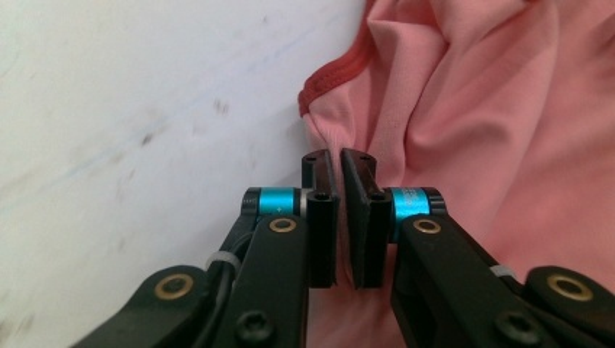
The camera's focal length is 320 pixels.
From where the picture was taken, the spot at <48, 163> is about 12 cm away.
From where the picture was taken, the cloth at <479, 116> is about 12 cm away.
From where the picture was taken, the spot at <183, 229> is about 11 cm away.
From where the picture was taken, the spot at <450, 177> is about 11 cm away.
